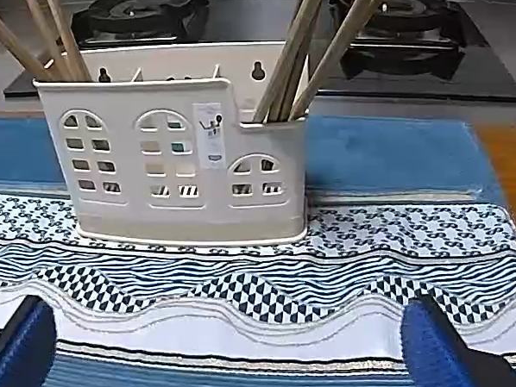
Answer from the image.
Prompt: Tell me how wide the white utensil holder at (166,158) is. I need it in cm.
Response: about 18.4 cm

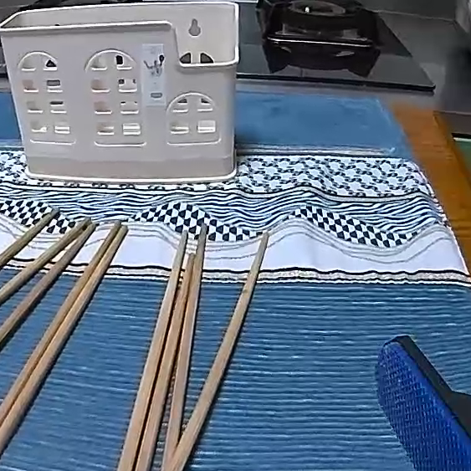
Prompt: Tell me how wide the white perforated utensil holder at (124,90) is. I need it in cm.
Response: about 18.7 cm

